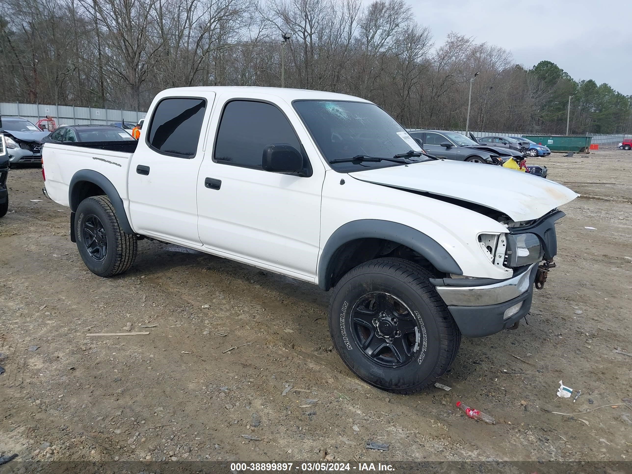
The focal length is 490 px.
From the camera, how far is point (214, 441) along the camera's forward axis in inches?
113

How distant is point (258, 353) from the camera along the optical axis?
13.0 ft

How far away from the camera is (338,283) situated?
355 cm

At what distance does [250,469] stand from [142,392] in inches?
43.2

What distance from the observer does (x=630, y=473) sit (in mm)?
2707

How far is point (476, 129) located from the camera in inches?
2899

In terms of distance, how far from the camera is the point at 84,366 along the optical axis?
369cm

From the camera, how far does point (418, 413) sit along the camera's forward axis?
10.6 ft

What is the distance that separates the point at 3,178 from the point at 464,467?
8435 mm

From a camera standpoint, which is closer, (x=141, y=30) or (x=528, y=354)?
(x=528, y=354)

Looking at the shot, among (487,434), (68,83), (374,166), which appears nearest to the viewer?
(487,434)

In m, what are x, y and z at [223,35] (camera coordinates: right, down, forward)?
(-6.99, -15.28, 37.09)

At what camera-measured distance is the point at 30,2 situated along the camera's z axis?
40.6 meters

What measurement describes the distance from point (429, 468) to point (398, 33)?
57395mm

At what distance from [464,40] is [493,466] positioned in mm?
72467

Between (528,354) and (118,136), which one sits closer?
(528,354)

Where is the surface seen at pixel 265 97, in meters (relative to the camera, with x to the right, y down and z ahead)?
(-0.42, -1.17, 4.09)

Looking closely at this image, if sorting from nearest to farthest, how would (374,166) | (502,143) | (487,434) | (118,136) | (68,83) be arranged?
(487,434)
(374,166)
(118,136)
(502,143)
(68,83)

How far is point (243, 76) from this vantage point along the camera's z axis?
39875 mm

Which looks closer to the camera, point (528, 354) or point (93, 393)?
point (93, 393)

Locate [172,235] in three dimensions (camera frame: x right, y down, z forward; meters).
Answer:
(-1.39, -0.02, 4.74)

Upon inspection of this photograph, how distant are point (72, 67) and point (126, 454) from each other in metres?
48.7

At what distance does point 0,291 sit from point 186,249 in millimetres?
2308
